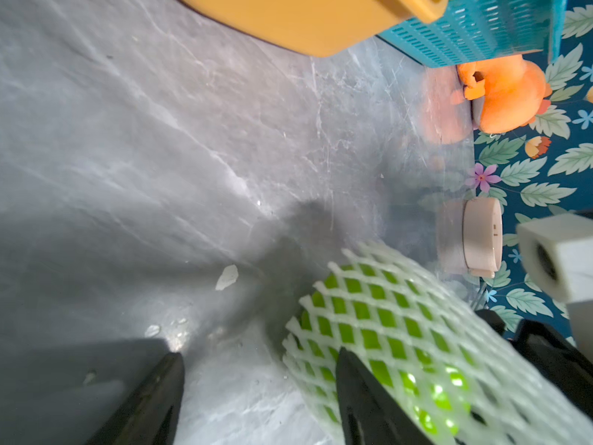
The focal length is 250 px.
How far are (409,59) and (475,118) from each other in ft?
1.169

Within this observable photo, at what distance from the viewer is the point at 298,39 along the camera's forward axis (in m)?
0.131

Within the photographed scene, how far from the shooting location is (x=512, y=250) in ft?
2.056

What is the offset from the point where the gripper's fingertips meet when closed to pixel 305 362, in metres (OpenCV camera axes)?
(0.016, 0.012, 0.026)

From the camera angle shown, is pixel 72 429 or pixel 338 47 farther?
pixel 338 47

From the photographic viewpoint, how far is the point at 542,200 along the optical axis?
0.587 m

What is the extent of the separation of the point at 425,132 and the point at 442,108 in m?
0.098

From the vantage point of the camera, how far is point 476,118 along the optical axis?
0.562 metres

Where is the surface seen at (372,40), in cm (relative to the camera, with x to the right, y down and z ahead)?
(6.4, -14.8, 22.8)

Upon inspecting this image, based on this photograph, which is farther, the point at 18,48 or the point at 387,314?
the point at 387,314

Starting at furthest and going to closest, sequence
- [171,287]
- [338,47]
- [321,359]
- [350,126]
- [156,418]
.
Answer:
[350,126]
[338,47]
[321,359]
[171,287]
[156,418]

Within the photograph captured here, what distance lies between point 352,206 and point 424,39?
0.546 ft

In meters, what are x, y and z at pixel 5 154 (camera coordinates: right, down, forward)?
(-0.079, -0.018, 0.058)

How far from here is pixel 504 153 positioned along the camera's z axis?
61.1 centimetres

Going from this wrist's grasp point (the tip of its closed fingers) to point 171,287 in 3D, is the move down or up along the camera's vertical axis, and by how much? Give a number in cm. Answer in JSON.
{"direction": "up", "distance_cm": 2.7}

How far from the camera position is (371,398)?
0.076 metres

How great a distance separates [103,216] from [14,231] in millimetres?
21

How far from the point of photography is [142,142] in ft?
0.277

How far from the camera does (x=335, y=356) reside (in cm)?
11.4

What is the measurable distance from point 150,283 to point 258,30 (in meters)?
0.117

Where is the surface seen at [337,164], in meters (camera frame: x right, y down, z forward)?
(0.027, -0.038, 0.181)

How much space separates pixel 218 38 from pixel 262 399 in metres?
0.165

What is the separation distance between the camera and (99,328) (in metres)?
0.073

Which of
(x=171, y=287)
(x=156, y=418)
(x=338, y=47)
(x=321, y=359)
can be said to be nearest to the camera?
(x=156, y=418)

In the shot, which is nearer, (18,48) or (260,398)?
(18,48)

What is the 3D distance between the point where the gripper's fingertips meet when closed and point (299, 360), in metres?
0.033

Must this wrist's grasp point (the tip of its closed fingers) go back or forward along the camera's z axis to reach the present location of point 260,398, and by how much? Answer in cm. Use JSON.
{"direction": "forward", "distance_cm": 3.0}
